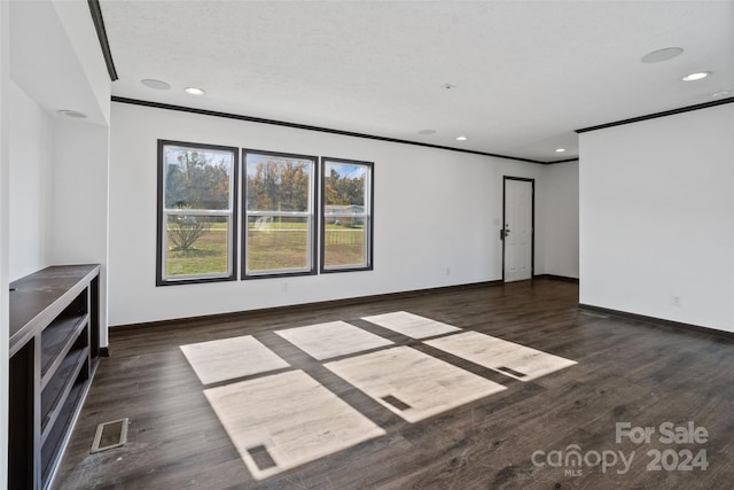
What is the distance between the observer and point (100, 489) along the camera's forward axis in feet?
5.87

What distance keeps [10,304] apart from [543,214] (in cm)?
847

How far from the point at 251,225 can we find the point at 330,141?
165cm

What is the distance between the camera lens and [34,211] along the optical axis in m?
2.91

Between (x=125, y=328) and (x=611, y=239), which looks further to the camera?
(x=611, y=239)

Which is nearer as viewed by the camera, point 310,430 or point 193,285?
point 310,430

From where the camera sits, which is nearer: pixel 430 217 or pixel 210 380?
pixel 210 380

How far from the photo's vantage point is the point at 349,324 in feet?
15.1

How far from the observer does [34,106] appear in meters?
2.79

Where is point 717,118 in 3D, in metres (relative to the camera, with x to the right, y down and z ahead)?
(3.76, -1.35, 4.14)

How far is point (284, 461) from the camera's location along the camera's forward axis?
199 centimetres

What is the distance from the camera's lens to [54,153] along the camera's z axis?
10.5ft

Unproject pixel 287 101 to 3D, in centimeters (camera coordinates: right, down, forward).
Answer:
(-87, -156, 419)

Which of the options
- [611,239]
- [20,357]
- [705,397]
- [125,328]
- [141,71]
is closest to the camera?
[20,357]

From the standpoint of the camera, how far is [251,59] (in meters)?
3.13

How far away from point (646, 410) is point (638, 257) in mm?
2920

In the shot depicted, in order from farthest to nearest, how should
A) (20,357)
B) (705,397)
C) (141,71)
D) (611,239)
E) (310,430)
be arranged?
(611,239) > (141,71) > (705,397) > (310,430) > (20,357)

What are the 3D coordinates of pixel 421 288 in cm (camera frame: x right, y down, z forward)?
(92, 73, 648)

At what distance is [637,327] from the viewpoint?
14.8ft

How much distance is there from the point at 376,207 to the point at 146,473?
14.9ft

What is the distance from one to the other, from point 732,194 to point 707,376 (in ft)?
7.04

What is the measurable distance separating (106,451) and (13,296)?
0.96m

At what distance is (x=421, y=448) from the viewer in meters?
2.11
